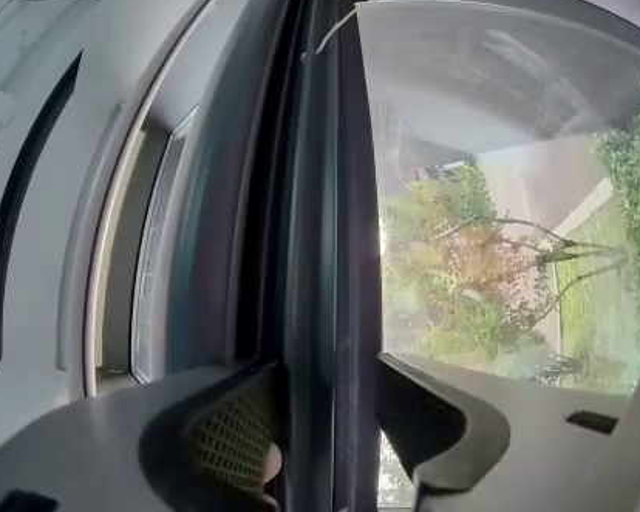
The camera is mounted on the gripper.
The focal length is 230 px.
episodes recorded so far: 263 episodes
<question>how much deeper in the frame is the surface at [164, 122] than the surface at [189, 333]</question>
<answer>The depth of the surface at [164, 122] exceeds that of the surface at [189, 333] by 20.6 inches.</answer>
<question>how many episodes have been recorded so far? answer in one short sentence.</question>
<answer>263 episodes have been recorded so far.</answer>
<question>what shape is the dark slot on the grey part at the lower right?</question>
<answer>it's roughly a small slanted rectangle.</answer>
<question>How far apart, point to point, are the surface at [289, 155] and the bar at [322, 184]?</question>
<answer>The distance from the surface at [289, 155] to the bar at [322, 184] is 0.9 inches.</answer>
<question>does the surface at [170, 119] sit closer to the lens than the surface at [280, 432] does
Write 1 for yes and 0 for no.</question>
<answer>0</answer>
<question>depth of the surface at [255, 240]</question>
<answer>The surface at [255, 240] has a depth from the camera of 4.3 inches.</answer>
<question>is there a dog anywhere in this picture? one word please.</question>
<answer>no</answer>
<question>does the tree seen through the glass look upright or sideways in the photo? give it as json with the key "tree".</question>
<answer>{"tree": "sideways"}</answer>
